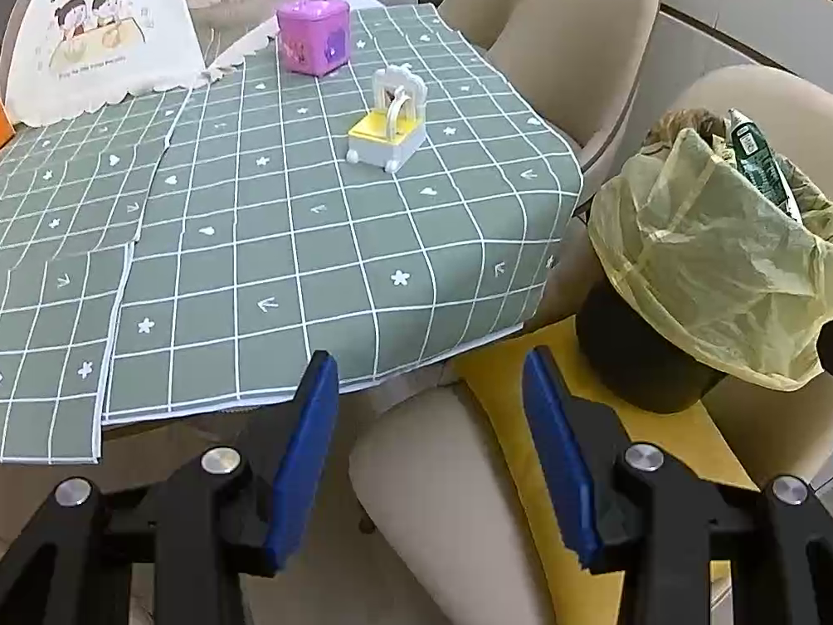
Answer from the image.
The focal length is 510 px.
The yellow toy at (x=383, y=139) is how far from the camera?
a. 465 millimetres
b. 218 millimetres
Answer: a. 465 millimetres
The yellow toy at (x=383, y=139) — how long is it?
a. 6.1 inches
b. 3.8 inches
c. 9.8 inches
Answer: b. 3.8 inches
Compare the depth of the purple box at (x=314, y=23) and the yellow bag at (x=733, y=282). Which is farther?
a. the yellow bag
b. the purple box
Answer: b. the purple box
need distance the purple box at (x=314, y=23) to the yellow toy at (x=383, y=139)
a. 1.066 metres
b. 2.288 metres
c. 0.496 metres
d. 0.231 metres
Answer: d. 0.231 metres
